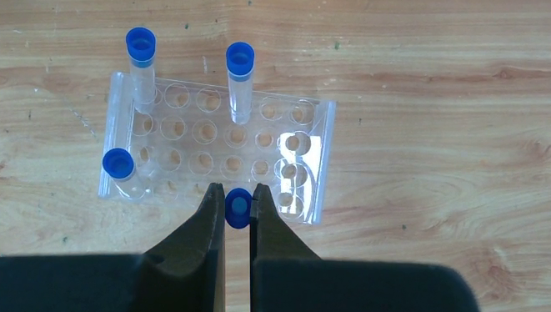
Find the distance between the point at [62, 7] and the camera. about 0.229 metres
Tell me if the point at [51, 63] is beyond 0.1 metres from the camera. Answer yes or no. yes
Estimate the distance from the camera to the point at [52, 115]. about 0.231 metres
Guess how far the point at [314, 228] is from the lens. about 0.253 metres
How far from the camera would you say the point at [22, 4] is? about 0.226 metres
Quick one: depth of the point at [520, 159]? about 0.266 metres
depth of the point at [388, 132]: about 0.255 metres
